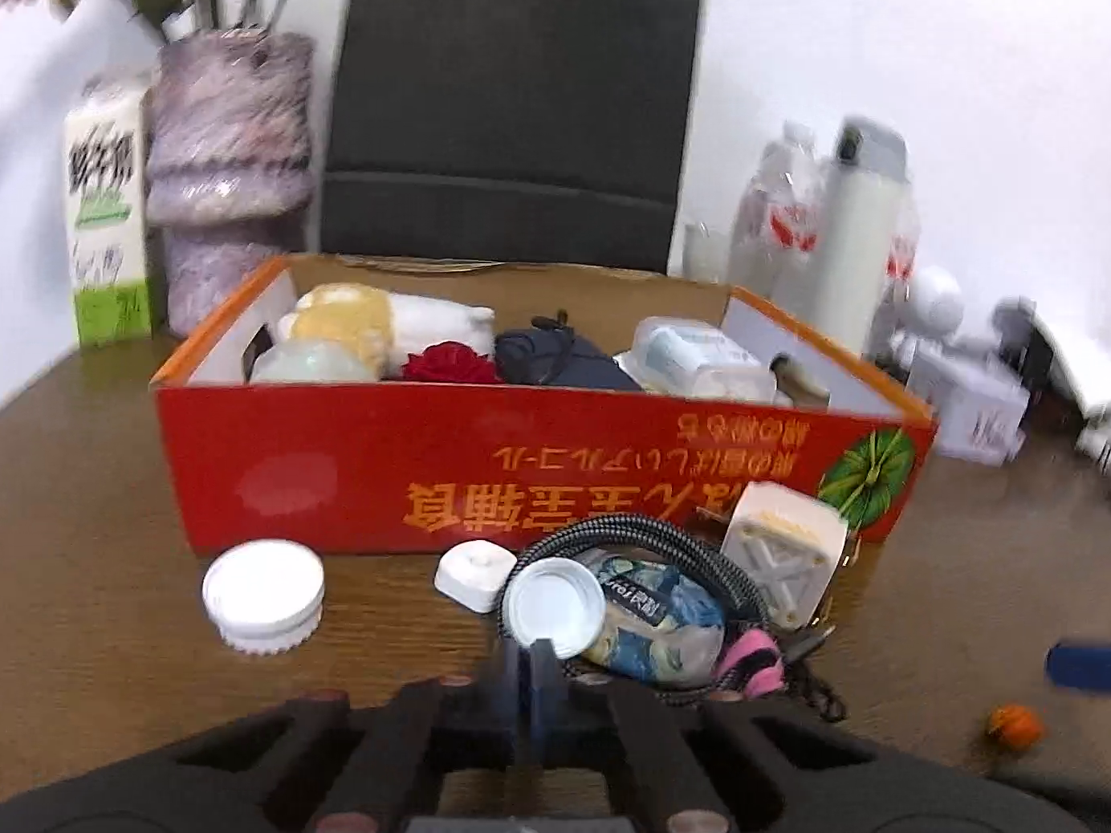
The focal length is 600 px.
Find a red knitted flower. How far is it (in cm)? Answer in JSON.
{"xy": [447, 364], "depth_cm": 29.2}
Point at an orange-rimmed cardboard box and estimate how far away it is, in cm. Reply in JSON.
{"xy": [393, 465], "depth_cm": 19.3}
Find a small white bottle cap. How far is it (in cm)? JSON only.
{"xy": [264, 592], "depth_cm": 17.2}
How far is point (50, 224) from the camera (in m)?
0.406
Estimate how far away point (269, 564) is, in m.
0.181
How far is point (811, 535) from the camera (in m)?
0.191
